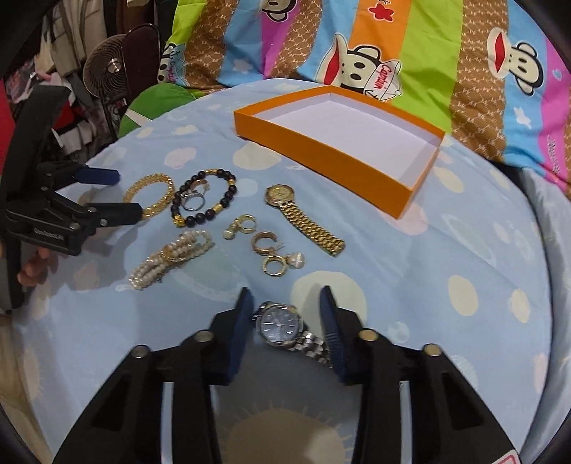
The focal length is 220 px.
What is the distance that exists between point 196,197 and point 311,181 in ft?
0.336

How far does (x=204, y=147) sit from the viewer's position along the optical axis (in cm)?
23.3

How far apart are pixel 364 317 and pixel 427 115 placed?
0.485 meters

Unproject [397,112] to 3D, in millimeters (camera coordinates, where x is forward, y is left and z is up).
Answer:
(267, -169, 196)

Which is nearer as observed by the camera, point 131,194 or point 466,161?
point 131,194

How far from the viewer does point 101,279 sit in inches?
5.13

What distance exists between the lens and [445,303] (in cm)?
12.0

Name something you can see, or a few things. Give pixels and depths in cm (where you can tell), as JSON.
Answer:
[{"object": "gold bangle", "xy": [148, 182]}, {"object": "black bead bracelet", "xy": [228, 195]}, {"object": "small fan", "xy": [111, 68]}, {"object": "pearl bracelet", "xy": [171, 257]}, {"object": "empty orange box", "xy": [321, 157], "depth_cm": 18.2}, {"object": "gold watch", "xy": [303, 218], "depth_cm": 16.1}]

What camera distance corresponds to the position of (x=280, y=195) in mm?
173

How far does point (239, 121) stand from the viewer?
22.6cm

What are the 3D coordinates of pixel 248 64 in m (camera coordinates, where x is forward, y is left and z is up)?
(0.530, 0.120, 0.557)

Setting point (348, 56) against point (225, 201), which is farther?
point (348, 56)

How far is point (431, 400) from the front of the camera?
44 mm

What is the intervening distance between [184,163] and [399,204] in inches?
8.49

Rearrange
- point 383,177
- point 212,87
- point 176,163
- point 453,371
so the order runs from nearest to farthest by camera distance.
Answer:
point 453,371 → point 383,177 → point 176,163 → point 212,87

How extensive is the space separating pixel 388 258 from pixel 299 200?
0.082 m

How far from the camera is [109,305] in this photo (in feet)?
0.388

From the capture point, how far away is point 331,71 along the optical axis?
43.2 cm
